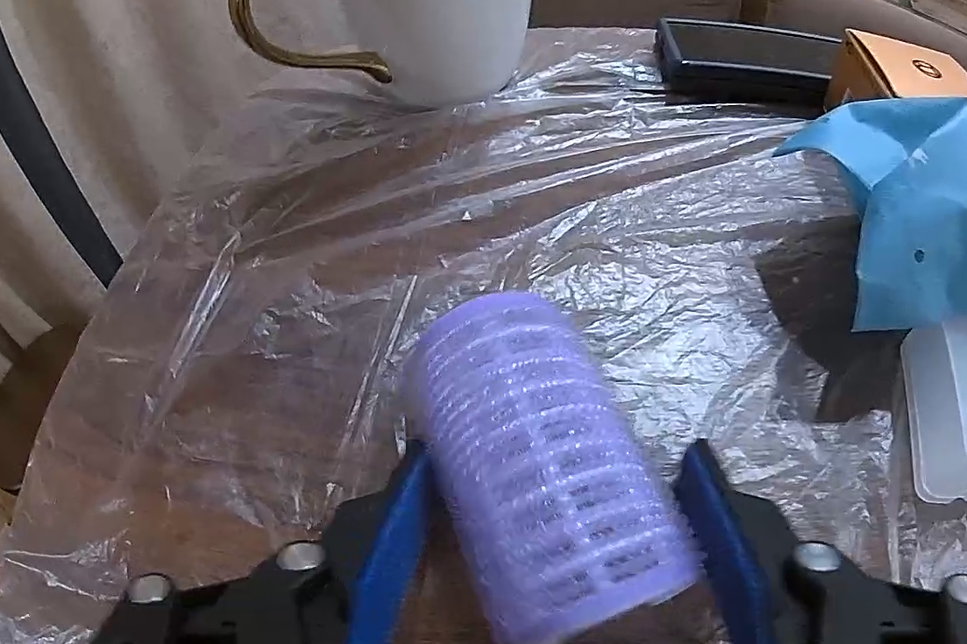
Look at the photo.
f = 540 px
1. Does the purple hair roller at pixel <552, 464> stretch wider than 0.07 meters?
no
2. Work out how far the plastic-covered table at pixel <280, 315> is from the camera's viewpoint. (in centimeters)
15.3 centimeters
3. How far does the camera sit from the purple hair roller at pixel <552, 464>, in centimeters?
9.7 centimeters
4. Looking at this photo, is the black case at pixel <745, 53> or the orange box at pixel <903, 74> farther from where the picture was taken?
the black case
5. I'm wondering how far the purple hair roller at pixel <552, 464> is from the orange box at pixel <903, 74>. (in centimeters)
18.6 centimeters
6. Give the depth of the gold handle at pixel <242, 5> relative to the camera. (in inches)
5.4 inches
